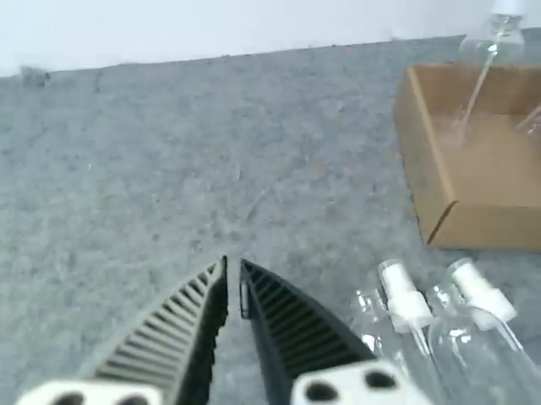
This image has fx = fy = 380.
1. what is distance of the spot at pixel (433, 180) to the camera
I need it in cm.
29 centimetres
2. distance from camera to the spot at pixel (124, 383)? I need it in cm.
8 centimetres
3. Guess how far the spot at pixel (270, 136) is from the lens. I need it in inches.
15 inches
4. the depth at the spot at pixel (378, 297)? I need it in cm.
28 centimetres
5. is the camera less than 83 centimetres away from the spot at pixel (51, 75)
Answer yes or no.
Yes
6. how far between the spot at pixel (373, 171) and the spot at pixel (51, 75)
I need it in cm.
40 centimetres
